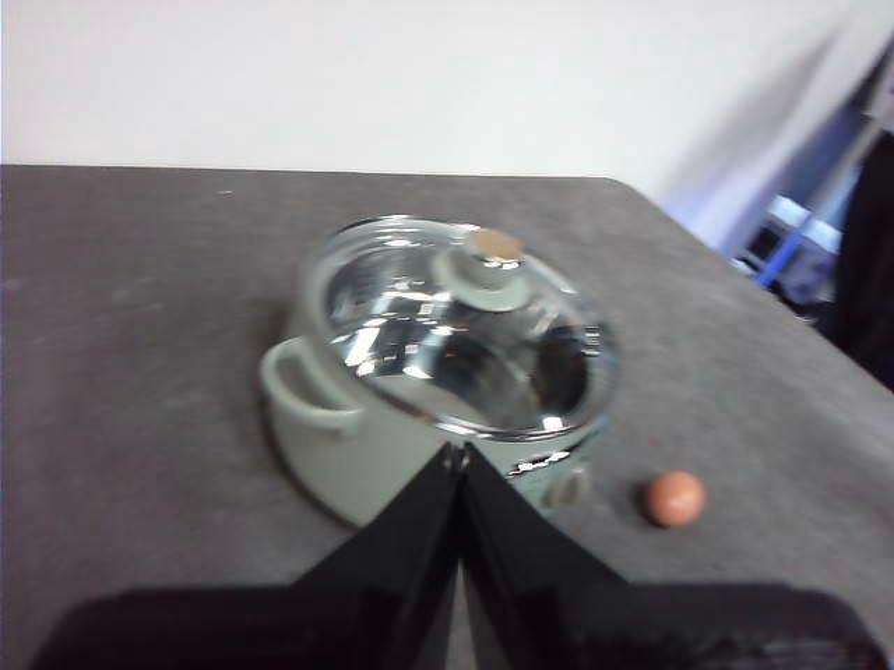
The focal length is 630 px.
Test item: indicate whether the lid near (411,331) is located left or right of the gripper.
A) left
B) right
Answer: A) left
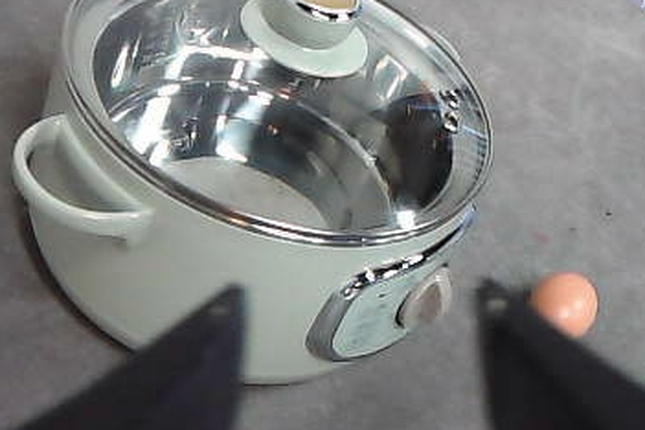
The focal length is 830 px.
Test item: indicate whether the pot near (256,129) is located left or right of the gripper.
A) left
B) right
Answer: A) left
